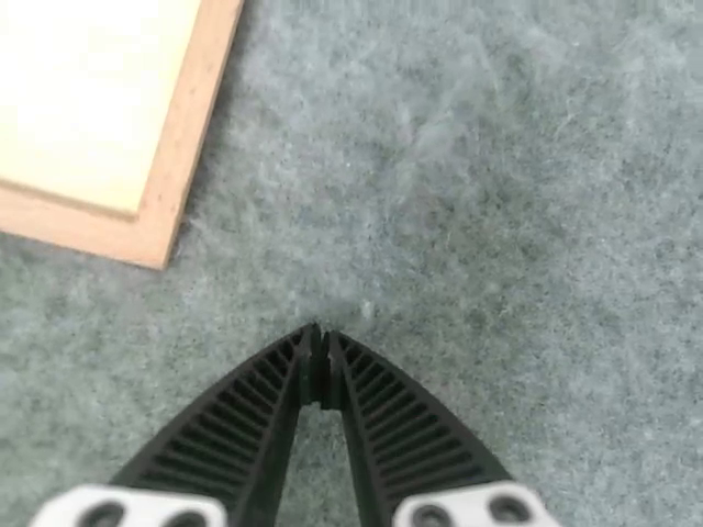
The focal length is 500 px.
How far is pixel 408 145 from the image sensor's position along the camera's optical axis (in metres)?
0.15

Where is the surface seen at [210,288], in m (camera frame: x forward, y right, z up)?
(0.132, -0.036, -0.008)

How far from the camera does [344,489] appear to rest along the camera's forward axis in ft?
0.44

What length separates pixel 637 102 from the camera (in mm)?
175

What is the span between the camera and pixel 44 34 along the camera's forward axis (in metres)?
0.13

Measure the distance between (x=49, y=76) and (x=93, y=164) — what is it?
0.03 meters

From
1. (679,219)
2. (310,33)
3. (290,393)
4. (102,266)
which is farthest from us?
(679,219)

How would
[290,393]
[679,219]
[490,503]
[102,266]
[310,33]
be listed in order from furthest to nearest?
[679,219]
[310,33]
[102,266]
[290,393]
[490,503]

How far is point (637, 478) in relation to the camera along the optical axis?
0.16 metres

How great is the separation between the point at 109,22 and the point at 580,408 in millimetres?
177

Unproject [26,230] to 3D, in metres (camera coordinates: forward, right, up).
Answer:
(0.123, -0.078, 0.007)

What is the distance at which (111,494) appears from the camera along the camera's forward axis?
72 millimetres

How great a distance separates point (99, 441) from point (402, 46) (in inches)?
5.46

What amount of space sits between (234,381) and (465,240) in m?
0.08

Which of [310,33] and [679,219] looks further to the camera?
[679,219]

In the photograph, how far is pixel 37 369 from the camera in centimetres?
12.2

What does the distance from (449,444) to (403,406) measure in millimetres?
15

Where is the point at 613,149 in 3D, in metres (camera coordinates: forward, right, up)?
(0.171, 0.091, 0.036)

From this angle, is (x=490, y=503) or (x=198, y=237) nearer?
(x=490, y=503)

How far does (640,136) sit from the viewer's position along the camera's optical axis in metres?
0.17

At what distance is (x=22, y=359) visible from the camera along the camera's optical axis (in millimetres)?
121

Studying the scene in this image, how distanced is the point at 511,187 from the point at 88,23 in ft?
0.43

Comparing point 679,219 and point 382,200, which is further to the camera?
point 679,219
